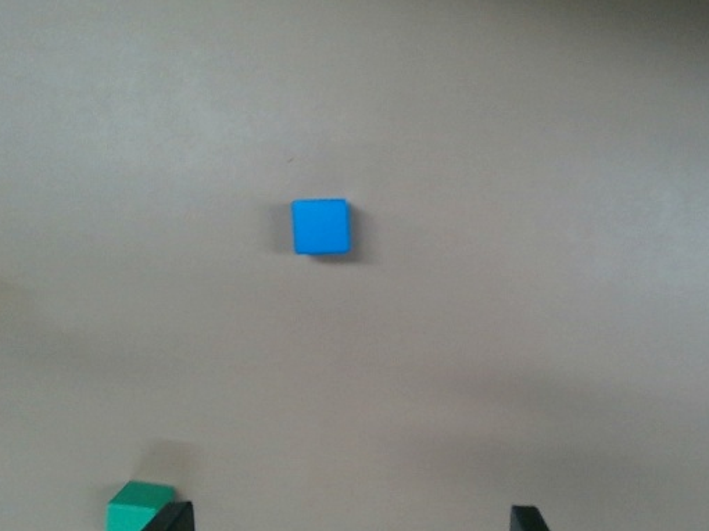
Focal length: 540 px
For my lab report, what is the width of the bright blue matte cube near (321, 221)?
Looks like 5.2 centimetres.

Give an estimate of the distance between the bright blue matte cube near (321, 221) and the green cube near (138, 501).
I get 33.7 centimetres.

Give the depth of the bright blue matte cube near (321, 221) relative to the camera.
Maybe 49.1 centimetres.

